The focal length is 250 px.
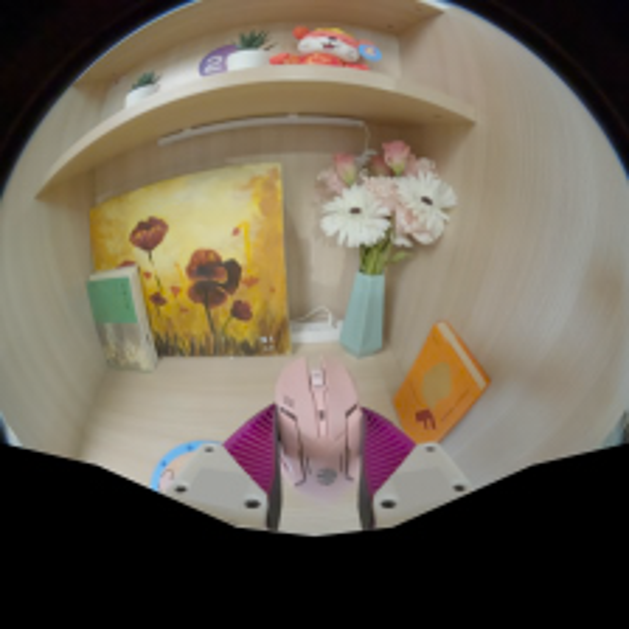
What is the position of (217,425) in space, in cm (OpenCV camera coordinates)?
(-17.7, 20.4, 39.0)

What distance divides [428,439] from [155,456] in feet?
1.520

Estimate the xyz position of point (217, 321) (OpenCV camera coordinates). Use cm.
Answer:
(-20.5, 1.6, 49.0)

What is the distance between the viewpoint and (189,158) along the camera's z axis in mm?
377

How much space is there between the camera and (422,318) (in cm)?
41.6

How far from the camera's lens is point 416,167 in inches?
12.03

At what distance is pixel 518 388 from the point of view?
18.7 centimetres

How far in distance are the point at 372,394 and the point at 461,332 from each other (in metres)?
0.226

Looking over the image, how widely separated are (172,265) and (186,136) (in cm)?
26.7

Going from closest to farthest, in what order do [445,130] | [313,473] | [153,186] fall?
[313,473], [445,130], [153,186]

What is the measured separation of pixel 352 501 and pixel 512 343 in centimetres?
30.7

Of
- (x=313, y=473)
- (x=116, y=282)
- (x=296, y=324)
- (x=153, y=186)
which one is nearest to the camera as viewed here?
(x=313, y=473)

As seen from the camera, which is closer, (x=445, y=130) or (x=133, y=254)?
(x=445, y=130)

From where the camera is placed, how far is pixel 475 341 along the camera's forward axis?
0.270m

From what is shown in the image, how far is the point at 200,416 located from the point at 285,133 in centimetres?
56.7

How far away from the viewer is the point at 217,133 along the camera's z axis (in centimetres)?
35.6

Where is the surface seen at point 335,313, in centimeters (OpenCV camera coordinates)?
(5.2, -0.2, 61.9)

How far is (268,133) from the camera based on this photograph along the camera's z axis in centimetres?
37.4

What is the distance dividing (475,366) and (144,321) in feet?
2.046

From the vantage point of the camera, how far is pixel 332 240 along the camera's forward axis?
1.713 ft

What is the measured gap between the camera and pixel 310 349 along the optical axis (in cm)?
55.9

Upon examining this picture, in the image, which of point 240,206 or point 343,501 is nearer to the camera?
point 343,501

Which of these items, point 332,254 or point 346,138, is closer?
point 346,138
